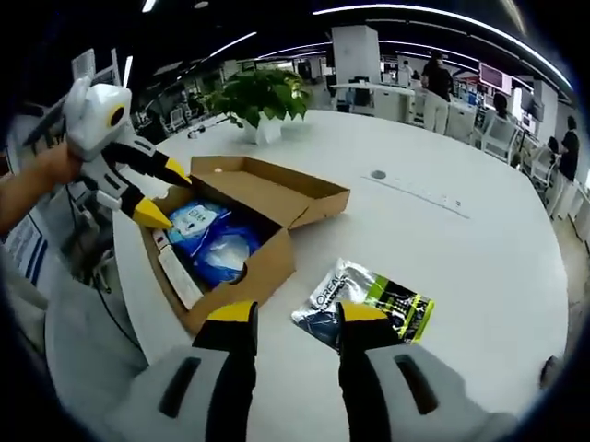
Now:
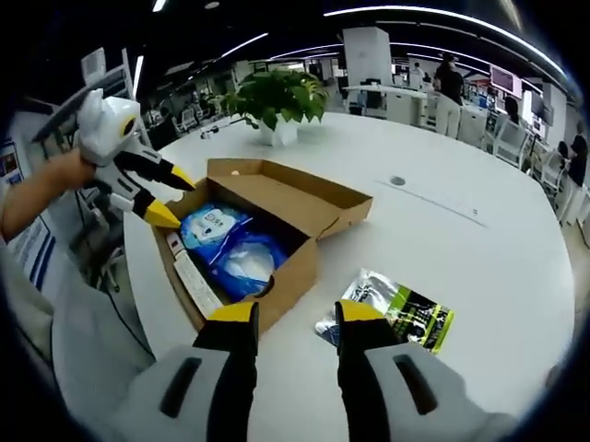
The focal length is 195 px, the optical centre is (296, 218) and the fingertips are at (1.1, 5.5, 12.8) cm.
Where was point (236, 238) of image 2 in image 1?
[216, 231]
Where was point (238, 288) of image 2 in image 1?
[216, 278]
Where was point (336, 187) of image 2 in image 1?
[313, 180]
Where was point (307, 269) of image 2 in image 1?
[281, 258]
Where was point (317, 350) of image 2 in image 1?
[297, 340]
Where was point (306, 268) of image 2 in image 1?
[280, 257]
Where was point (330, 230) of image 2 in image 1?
[302, 220]
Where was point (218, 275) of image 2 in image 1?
[199, 266]
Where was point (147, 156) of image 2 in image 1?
[140, 147]
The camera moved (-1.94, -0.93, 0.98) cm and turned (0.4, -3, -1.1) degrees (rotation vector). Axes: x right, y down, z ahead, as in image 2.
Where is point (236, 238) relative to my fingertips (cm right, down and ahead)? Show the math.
In image 1: (216, 231)
Lens distortion: small
Without the rotation = (216, 231) rotated by (-0.4, 3, 1.1) degrees = (227, 231)
Shift in x = 227 − 236 = -9 px, too small to triangulate
Depth by eye ≈ 27.6 cm
Right of the camera ≈ -8.8 cm
Down from the camera ≈ 3.0 cm
Offset = (right, down, depth) − fingertips = (-8.8, 3.0, 27.6) − (1.1, 5.5, 12.8) = (-9.9, -2.5, 14.8) cm
Is that point where the fingertips would close? no
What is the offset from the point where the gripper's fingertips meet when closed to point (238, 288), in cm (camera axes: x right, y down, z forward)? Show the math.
In image 1: (216, 278)
Lens distortion: too large to triangulate
Depth by eye ≈ 21.6 cm
Right of the camera ≈ -6.9 cm
Down from the camera ≈ 8.5 cm
Offset = (right, down, depth) − fingertips = (-6.9, 8.5, 21.6) − (1.1, 5.5, 12.8) = (-8.0, 3.0, 8.8) cm
Is that point where the fingertips would close? no
